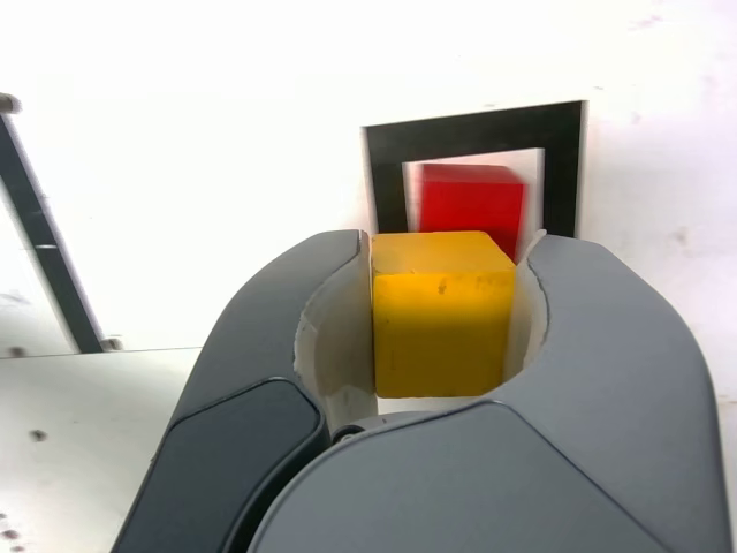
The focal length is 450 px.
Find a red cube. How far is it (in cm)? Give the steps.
Location: (464, 196)
Opposite edges: (420, 204), (521, 214)
Apparent size = sqrt((521 - 420)^2 + (214 - 204)^2) = 101 px
Real size ≈ 3.8 cm
Depth = focal length * real size / apparent size = 450 * 3.8 / 101 = 16.9 cm
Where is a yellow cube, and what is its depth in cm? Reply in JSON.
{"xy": [443, 285], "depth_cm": 11.6}
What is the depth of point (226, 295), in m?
0.246
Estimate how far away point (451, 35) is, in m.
0.187
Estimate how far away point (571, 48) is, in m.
0.185
